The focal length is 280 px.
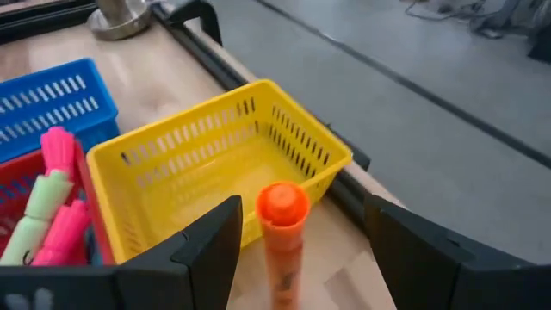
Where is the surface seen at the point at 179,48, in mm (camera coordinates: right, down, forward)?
(-140, -155, 401)

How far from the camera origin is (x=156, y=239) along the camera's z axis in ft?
0.671

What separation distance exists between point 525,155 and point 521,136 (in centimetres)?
14.3

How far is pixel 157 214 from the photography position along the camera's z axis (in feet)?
0.724

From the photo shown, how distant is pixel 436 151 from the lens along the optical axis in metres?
1.385

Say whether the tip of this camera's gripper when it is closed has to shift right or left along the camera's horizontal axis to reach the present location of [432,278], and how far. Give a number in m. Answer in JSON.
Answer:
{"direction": "right", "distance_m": 0.027}

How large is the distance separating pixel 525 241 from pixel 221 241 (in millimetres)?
1428

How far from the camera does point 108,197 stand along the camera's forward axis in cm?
17.4

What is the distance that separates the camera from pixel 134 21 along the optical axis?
16.43 inches

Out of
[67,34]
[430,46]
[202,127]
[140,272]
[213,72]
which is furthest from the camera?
[430,46]

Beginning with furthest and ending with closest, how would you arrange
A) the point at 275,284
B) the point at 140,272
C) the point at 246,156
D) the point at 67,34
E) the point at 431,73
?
the point at 431,73 > the point at 67,34 > the point at 246,156 > the point at 275,284 > the point at 140,272

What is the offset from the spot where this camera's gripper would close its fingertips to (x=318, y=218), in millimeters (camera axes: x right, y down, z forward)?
(22, 30, 111)

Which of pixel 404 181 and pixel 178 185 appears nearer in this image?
pixel 178 185

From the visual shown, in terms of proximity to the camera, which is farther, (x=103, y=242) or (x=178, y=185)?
(x=178, y=185)

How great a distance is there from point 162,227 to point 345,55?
2027mm

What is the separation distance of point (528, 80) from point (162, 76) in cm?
226.2

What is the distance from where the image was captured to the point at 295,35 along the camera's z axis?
220.5 cm

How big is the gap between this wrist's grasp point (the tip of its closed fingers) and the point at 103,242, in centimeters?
11.7

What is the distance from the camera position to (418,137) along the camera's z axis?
4.759ft

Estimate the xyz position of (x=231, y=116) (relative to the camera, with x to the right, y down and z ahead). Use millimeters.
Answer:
(-40, -35, 244)

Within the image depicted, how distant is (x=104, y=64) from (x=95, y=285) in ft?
1.408

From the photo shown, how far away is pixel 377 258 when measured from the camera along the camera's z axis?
0.094m

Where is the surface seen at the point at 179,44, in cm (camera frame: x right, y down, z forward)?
(-14.3, -16.5, 41.0)

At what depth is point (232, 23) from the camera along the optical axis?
2.393 m

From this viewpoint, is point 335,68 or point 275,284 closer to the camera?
point 275,284

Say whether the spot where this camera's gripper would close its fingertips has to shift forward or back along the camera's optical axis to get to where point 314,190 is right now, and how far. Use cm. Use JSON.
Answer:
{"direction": "forward", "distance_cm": 7.9}

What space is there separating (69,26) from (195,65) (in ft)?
0.888
